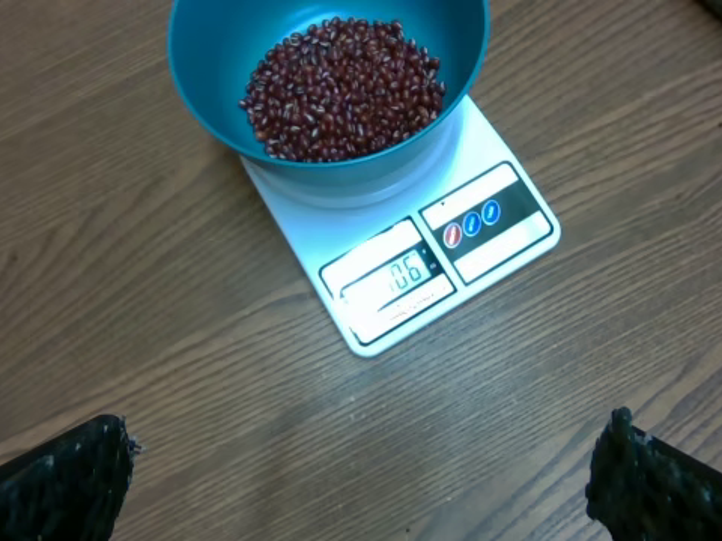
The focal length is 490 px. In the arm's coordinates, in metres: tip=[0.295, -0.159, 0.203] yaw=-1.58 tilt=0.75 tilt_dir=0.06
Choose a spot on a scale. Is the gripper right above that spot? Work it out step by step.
Scale: pixel (405, 247)
Where the gripper would land: (386, 426)
Gap right in the image ≈ 0.012 m
Gap up in the image ≈ 0.107 m
Image right, in the arm's axes = (cos(yaw), sin(yaw)) = (cos(-1.58), sin(-1.58)) = (-0.009, -1.000)
Image up, in the arm's axes = (-sin(yaw), cos(yaw)) = (1.000, -0.009)
Move = gap right × image right + gap up × image up = 0.012 × (-0.009, -1.000) + 0.107 × (1.000, -0.009) = (0.107, -0.013) m
New position = tip + move = (0.295, -0.159) + (0.107, -0.013) = (0.402, -0.172) m
Distance to move = √(0.107² + (-0.013)²) = 0.108 m
Lined up (within 0.02 m)? 0.108 ≥ 0.02, so no
